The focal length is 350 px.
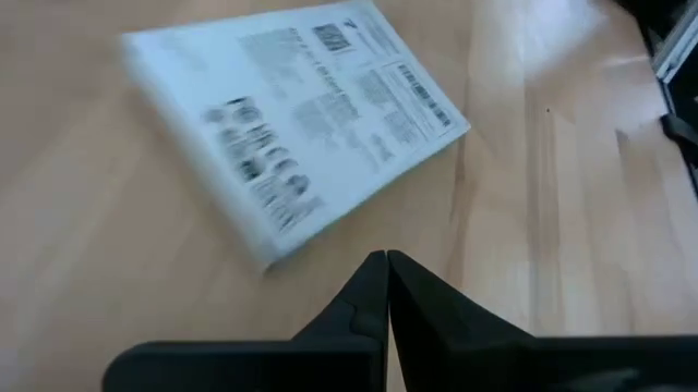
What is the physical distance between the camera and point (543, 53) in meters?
0.265

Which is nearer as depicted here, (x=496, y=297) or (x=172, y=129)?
(x=172, y=129)

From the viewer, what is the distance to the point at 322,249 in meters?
0.120

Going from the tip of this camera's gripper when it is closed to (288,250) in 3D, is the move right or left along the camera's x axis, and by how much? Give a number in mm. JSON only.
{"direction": "left", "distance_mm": 30}

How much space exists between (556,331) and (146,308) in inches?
6.23

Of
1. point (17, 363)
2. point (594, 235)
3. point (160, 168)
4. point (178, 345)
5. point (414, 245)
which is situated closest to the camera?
point (178, 345)

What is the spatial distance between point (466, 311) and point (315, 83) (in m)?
0.109

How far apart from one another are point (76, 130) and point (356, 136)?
9.1cm

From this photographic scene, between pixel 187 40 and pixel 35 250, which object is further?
pixel 187 40

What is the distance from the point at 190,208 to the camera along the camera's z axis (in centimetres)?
10.6

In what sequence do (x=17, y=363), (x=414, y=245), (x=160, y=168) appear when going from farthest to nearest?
(x=414, y=245)
(x=160, y=168)
(x=17, y=363)

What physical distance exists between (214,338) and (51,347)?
35mm

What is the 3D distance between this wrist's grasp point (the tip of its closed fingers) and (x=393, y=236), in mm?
27

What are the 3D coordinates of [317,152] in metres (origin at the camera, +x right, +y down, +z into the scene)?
(-0.012, -0.017, 0.130)

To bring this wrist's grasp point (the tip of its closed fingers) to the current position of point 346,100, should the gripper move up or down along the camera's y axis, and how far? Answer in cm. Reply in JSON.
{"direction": "up", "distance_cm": 6.1}

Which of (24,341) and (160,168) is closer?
(24,341)

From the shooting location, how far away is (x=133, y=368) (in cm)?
3.6

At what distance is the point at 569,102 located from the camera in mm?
251

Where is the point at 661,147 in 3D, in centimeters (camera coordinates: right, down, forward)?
(25.5, -4.3, 28.8)

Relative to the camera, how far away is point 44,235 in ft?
0.287

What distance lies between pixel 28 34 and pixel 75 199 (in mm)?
59

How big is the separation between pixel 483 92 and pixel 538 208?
0.246ft

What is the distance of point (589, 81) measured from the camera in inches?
11.09

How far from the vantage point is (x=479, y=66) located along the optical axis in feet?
0.715

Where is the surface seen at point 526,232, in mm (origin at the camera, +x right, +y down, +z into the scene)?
(85, 16, 172)

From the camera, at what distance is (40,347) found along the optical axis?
0.259 feet

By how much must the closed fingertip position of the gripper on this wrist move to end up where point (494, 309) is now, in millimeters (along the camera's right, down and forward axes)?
(47, 25, 32)
